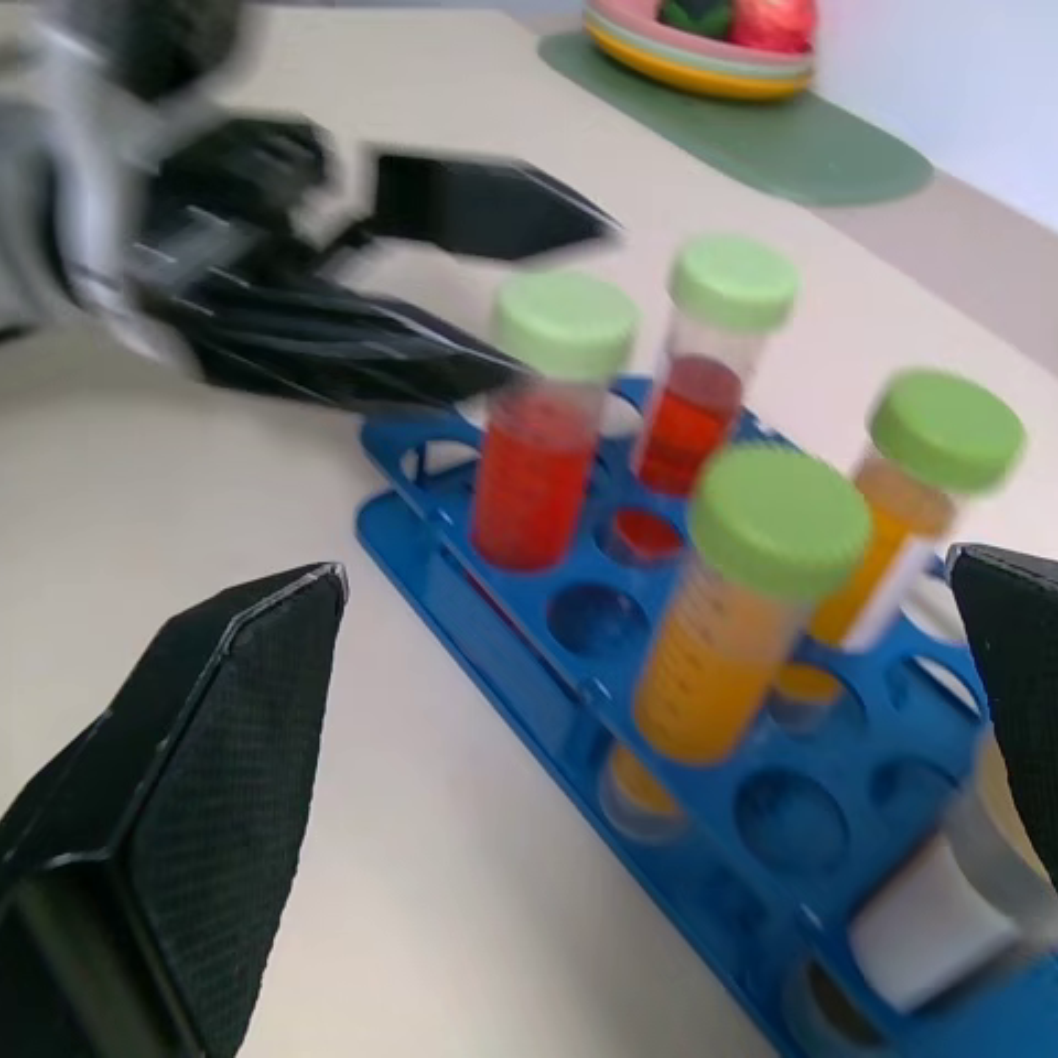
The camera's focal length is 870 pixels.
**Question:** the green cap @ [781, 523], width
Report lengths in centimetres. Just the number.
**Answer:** 3

